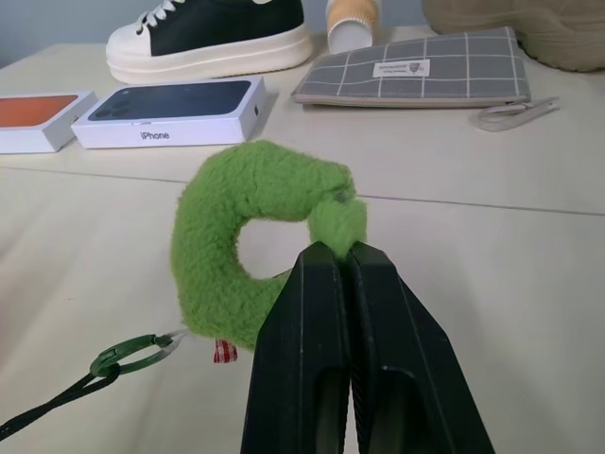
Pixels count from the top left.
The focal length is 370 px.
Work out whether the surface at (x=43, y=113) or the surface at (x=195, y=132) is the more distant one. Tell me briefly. the surface at (x=43, y=113)
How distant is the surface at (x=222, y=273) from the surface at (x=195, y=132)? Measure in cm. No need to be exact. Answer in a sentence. I get 27 centimetres.
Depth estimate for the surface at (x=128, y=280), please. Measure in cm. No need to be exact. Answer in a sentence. The surface at (x=128, y=280) sits about 23 centimetres away.
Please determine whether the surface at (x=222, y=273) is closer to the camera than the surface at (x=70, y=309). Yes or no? Yes.
